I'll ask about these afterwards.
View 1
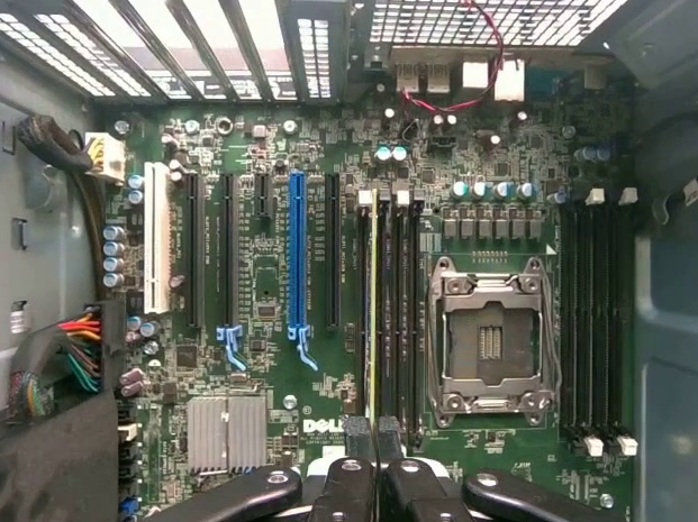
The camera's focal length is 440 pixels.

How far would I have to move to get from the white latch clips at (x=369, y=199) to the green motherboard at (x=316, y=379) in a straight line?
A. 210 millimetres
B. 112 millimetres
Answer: B
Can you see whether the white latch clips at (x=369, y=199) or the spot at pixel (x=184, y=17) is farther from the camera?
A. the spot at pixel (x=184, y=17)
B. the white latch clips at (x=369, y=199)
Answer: B
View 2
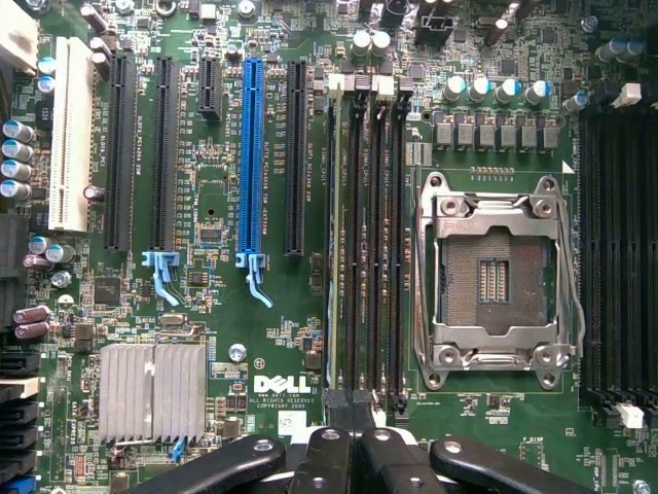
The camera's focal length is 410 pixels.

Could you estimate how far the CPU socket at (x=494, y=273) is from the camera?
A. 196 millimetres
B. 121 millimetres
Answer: A
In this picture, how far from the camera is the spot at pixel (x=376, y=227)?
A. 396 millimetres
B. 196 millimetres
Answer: B
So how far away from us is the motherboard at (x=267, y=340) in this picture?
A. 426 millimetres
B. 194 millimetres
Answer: B
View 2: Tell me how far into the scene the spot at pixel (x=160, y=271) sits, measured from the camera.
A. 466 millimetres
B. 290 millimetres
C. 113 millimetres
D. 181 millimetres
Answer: D
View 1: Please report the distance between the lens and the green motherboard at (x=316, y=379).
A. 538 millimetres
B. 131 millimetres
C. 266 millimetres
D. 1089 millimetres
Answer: C
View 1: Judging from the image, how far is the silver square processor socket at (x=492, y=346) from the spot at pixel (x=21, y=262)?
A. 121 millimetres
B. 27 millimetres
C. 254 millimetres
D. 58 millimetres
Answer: C
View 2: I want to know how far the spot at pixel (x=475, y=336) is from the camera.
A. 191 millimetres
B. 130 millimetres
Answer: A
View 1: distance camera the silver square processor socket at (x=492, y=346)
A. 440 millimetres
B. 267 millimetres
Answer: B
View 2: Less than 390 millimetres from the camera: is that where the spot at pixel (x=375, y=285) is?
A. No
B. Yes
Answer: B
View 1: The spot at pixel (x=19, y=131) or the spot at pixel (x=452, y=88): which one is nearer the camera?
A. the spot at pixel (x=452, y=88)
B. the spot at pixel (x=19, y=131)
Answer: B
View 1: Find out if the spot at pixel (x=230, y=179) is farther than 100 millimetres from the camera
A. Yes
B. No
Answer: A
